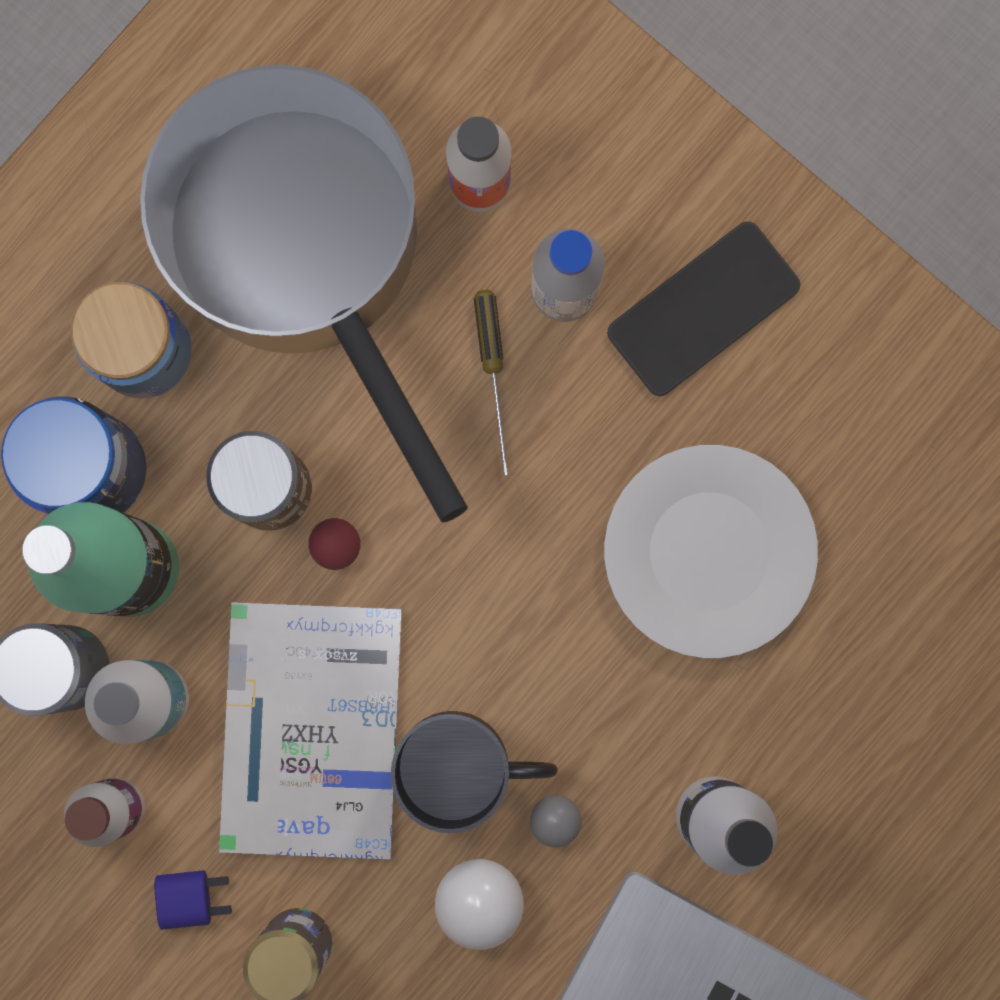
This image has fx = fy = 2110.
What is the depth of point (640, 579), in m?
1.619
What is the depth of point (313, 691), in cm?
161.0
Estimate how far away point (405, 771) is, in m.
1.615
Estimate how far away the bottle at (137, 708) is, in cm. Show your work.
Real size ≈ 5.9 cm
Edge pixels: (137, 660), (137, 742)
Size in the image = 742 − 660 = 82 px
Distance from the camera = focal length × real size ÷ size in the image = 2110 × 5.9 ÷ 82 = 151.8 cm
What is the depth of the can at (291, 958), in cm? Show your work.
Real size ≈ 5.1 cm
Edge pixels: (256, 938), (319, 974)
Size in the image = √((319 − 256)² + (974 − 938)²) = 73 px
Distance from the camera = focal length × real size ÷ size in the image = 2110 × 5.1 ÷ 73 = 147.4 cm
